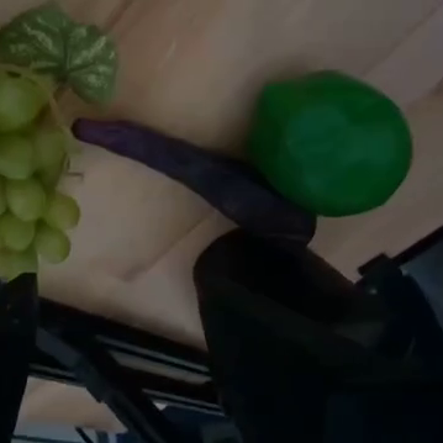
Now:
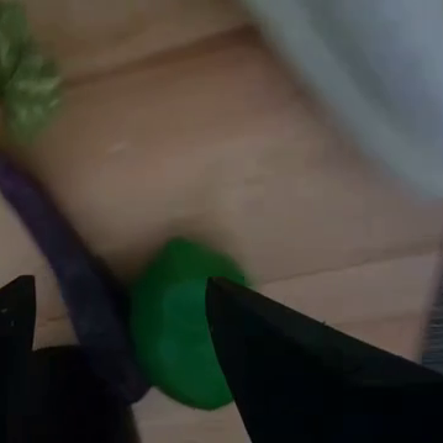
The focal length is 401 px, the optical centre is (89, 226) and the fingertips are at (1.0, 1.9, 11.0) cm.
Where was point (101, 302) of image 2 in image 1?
[236, 180]
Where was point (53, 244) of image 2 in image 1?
[167, 161]
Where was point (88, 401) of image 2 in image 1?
[271, 261]
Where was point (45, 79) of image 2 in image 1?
[94, 42]
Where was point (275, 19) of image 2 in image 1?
out of view
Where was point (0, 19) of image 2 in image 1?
[36, 22]
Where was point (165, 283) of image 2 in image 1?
[280, 126]
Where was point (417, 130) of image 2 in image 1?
out of view
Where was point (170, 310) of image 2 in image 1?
[297, 146]
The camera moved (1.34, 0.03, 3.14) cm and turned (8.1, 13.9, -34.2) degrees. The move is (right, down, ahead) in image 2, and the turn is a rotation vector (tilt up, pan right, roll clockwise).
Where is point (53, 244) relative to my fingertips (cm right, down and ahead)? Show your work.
In image 1: (167, 161)
Lens distortion: small
With the camera's turn undone = (167, 161) rotated by (-8.1, -13.9, 34.2) degrees = (80, 242)
Parallax in x = 80 − 53 = 27 px
Pixels from centre = 80 − 89 = -9 px
Depth = (focal length × move right − pixels from centre × move ahead) ÷ parallax = (401 × 1.34 − (-9) × 3.14) ÷ 27 = (537.34 − (-28.26)) ÷ 27 = 565.6 ÷ 27 = 20.9 cm
Right of the camera = (x − centre x) × depth ÷ focal length = (53 − 89) × 20.9 ÷ 401 = -1.9 cm
Down from the camera = (y − centre y) × depth ÷ focal length = (244 − 226) × 20.9 ÷ 401 = 0.9 cm
Offset = (right, down, depth) − fingertips = (-1.9, 0.9, 20.9) − (1.0, 1.9, 11.0) = (-2.9, -1.0, 9.9) cm
Is that point where the fingertips would close? no
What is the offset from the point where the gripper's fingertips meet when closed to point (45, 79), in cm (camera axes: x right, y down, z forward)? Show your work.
In image 1: (94, 42)
Lens distortion: small
With the camera's turn undone = (94, 42) rotated by (-8.1, -13.9, 34.2) degrees = (85, 109)
Parallax in x = 85 − 45 = 40 px
Pixels from centre = 85 − 89 = -4 px
Depth = (focal length × move right − pixels from centre × move ahead) ÷ parallax = (401 × 1.34 − (-4) × 3.14) ÷ 40 = (537.34 − (-12.56)) ÷ 40 = 549.9 ÷ 40 = 13.7 cm
Right of the camera = (x − centre x) × depth ÷ focal length = (45 − 89) × 13.7 ÷ 401 = -1.5 cm
Down from the camera = (y − centre y) × depth ÷ focal length = (79 − 226) × 13.7 ÷ 401 = -5.0 cm
Offset = (right, down, depth) − fingertips = (-1.5, -5.0, 13.7) − (1.0, 1.9, 11.0) = (-2.5, -6.9, 2.7) cm
Is that point where the fingertips would close? no
